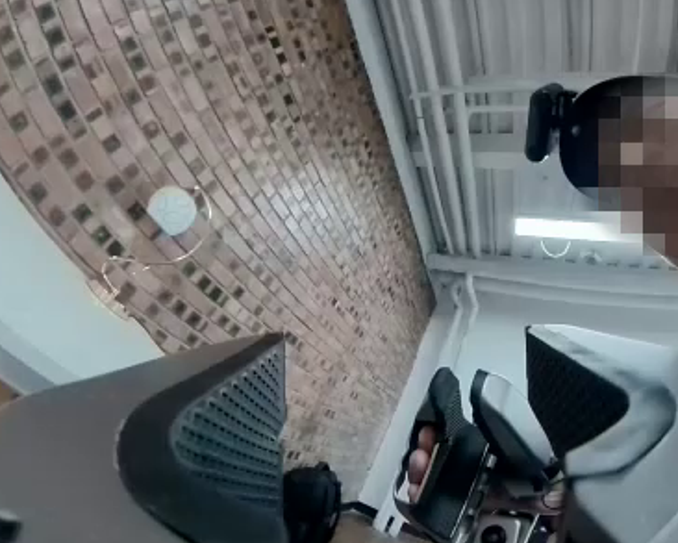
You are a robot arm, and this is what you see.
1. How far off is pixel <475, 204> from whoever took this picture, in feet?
6.7 ft.
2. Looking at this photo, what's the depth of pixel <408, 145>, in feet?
7.0 ft.
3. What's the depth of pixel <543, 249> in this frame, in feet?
8.0 ft.
